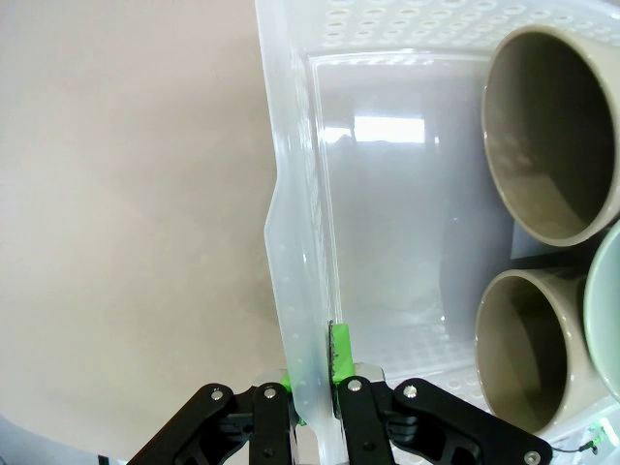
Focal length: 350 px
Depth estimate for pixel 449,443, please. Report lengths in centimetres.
Depth: 7.8 centimetres.

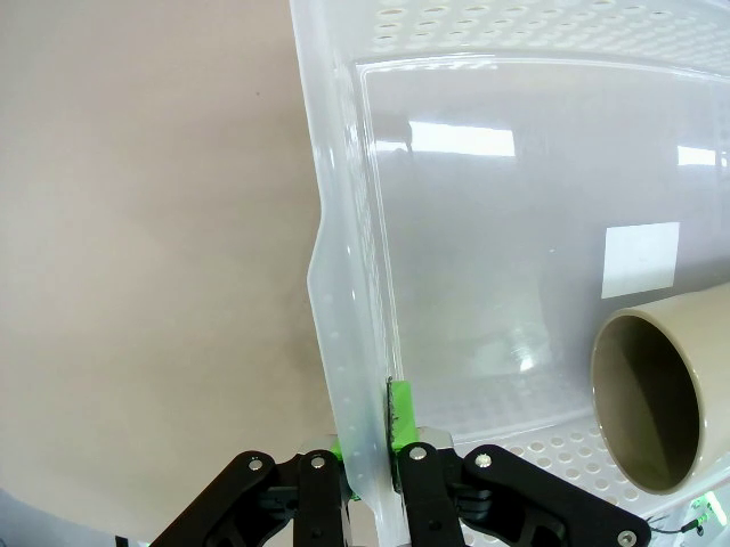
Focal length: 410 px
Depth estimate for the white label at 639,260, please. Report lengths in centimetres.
Depth: 17.7 centimetres.

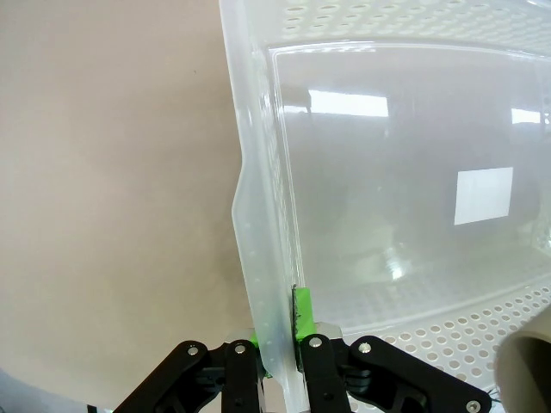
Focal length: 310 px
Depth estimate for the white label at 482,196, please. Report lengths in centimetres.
Depth: 19.0 centimetres.

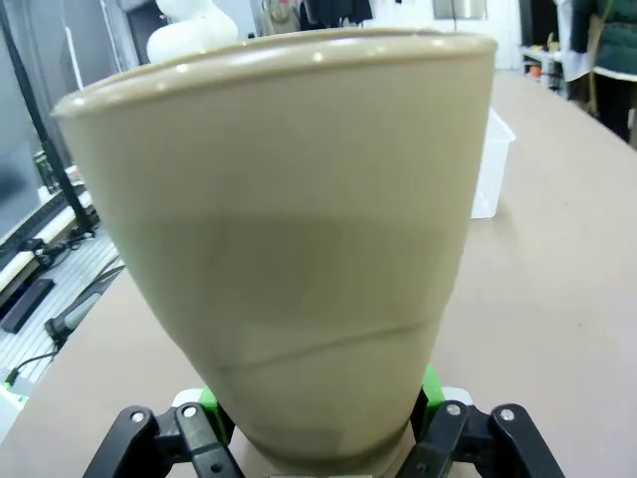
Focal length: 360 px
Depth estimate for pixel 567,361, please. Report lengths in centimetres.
Depth: 15.6 centimetres.

